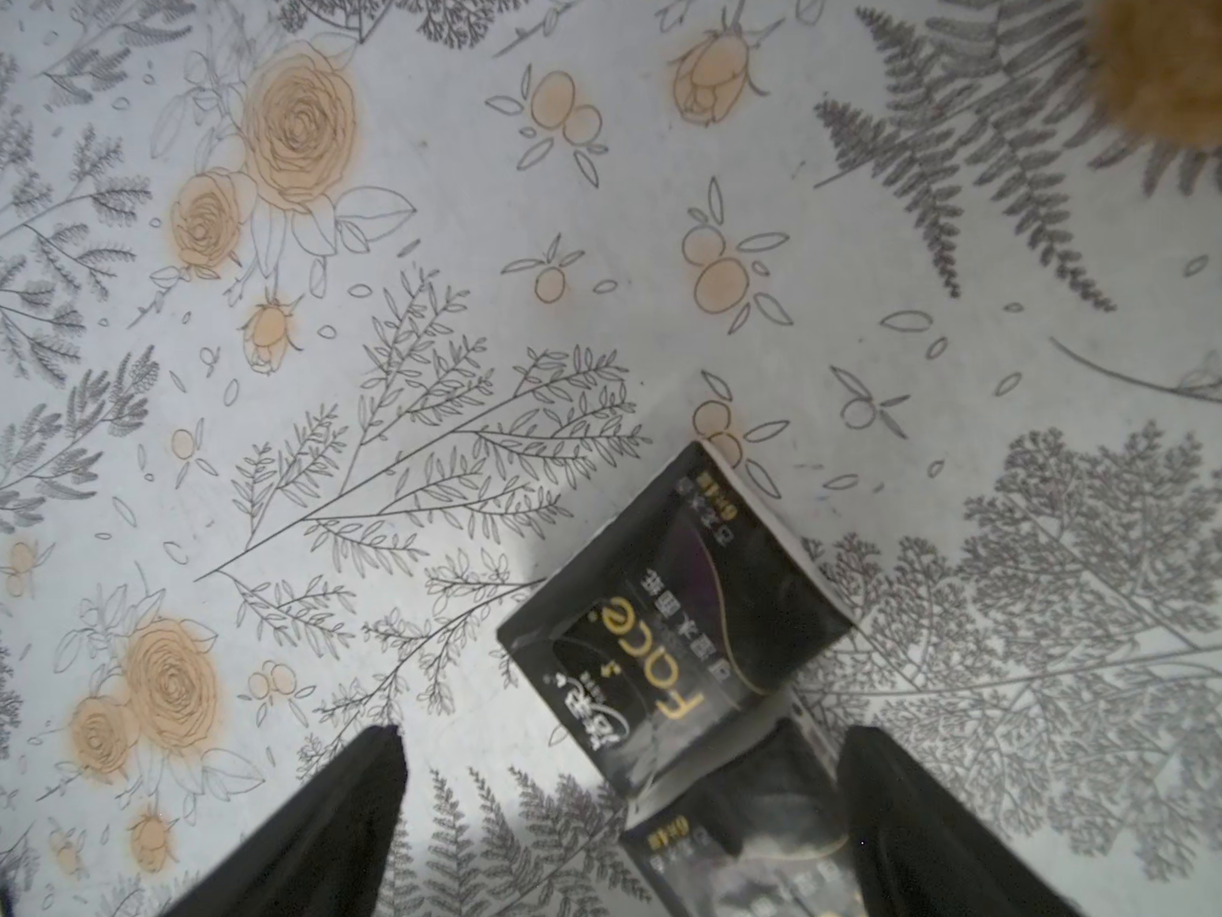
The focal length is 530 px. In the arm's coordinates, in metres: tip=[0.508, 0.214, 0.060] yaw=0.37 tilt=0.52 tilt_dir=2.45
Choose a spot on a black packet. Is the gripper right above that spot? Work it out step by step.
Black packet: pixel (684, 615)
Going straight down, the gripper lands at: (646, 709)
Gap right in the image ≈ 0.008 m
Gap up in the image ≈ 0.020 m
Image right, in the arm's axes = (cos(yaw), sin(yaw)) = (cos(0.37), sin(0.37)) = (0.932, 0.362)
Image up, in the arm's axes = (-sin(yaw), cos(yaw)) = (-0.362, 0.932)
Move = gap right * image right + gap up * image up = 0.008 * (0.932, 0.362) + 0.020 * (-0.362, 0.932) = (0.000, 0.022) m
Goal = tip + move = (0.508, 0.214) + (0.000, 0.022) = (0.508, 0.236) m
Distance to move = sqrt(0.000^2 + 0.022^2) = 0.022 m
Lined up (within 0.02 m)? 0.022 >= 0.02, so no
